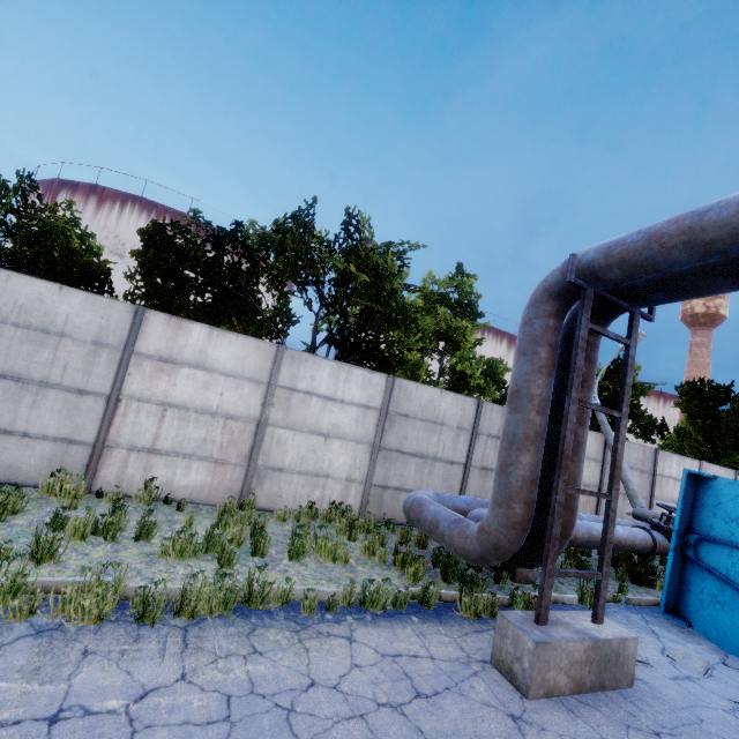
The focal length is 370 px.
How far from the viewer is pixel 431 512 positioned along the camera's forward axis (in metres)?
6.41

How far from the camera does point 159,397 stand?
7602mm

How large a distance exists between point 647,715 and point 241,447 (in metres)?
7.48

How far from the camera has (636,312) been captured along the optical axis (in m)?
5.22

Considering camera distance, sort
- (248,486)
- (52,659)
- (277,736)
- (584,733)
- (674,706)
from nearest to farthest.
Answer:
(277,736)
(52,659)
(584,733)
(674,706)
(248,486)

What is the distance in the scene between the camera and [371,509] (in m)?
9.34

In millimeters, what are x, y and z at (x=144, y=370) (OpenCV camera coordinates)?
(-4568, 12, 7516)

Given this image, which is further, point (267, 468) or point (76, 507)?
point (267, 468)

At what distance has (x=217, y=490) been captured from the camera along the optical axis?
7965 mm

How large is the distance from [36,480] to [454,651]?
25.0 ft

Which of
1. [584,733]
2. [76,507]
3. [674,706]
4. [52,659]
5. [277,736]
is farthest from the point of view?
[76,507]

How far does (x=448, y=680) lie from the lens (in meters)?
3.92

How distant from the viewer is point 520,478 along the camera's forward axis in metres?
4.96

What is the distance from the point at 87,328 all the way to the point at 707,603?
12.5 meters

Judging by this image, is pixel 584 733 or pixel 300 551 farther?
pixel 300 551

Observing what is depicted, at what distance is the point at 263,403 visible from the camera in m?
8.41

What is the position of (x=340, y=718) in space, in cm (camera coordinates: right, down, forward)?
(-25, 295, 312)

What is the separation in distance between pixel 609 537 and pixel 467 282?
44.5 feet

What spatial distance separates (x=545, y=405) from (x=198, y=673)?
489 centimetres

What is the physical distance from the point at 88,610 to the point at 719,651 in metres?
9.22

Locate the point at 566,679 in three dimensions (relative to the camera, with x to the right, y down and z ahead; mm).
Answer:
(2173, 3422, 4078)

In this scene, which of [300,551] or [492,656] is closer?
[492,656]

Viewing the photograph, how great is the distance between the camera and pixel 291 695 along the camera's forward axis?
10.7ft
